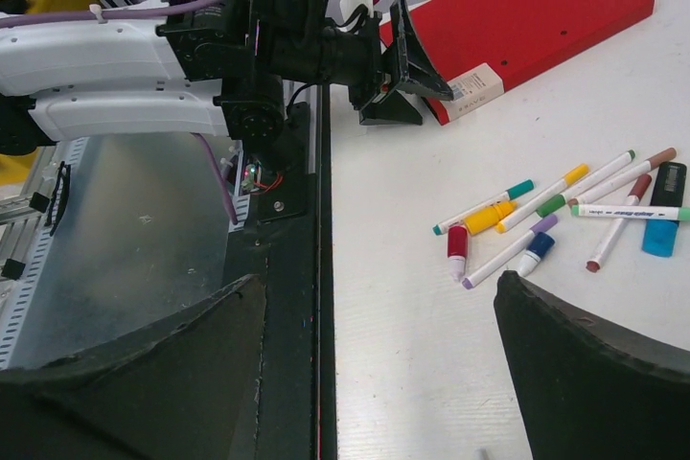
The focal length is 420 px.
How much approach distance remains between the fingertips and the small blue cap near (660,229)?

Approx. 17.2 centimetres.

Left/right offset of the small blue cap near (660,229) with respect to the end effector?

Right by 26.7 centimetres.

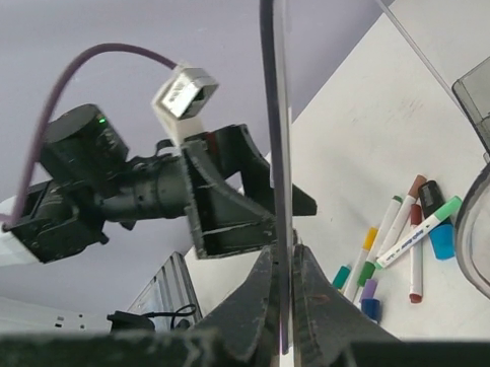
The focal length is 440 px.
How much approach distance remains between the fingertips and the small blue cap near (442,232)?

Approx. 19.1 centimetres.

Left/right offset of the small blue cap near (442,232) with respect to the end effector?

Right by 16.1 centimetres.

